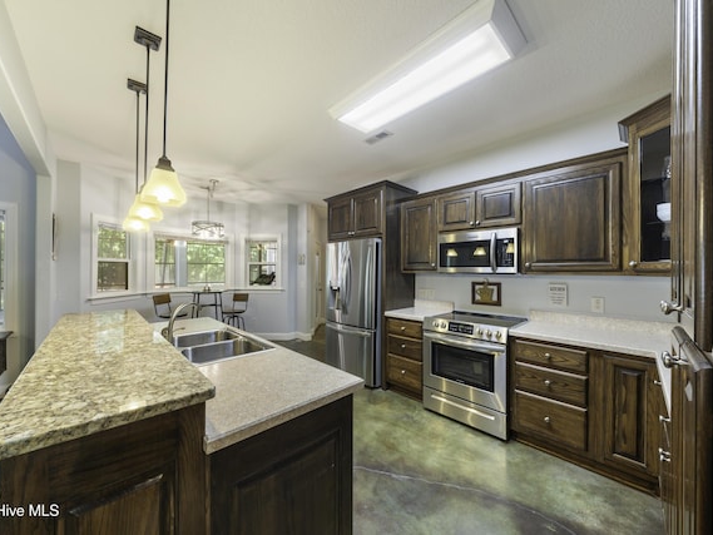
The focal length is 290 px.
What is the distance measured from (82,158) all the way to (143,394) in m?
3.99

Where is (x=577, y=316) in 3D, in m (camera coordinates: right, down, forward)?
(1.85, 0.41, 2.53)

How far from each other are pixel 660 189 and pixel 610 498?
1.91 m

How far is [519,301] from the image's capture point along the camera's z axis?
2.87 meters

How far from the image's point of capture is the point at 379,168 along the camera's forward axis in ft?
11.8

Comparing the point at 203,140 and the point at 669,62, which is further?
the point at 203,140

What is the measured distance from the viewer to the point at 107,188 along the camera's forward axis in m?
3.81

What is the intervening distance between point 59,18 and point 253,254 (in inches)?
172

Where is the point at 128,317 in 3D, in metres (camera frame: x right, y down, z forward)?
(-1.52, 0.33, 1.87)

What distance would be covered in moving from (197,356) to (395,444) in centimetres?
162

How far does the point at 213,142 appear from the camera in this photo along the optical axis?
2820mm

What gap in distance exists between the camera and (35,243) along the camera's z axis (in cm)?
296

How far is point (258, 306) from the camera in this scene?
5546 mm

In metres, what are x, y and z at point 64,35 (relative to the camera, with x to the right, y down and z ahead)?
(-1.59, -1.26, 1.52)

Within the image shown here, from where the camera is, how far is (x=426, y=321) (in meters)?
2.84

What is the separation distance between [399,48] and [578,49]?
1.01 m

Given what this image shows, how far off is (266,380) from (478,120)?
252 centimetres

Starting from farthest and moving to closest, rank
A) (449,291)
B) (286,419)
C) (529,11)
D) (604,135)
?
1. (449,291)
2. (604,135)
3. (529,11)
4. (286,419)

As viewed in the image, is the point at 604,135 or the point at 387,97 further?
the point at 604,135

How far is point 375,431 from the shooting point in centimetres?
246

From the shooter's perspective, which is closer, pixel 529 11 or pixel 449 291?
pixel 529 11

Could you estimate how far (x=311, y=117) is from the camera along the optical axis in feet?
7.81

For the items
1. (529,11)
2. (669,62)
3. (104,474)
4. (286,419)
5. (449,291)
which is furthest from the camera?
(449,291)
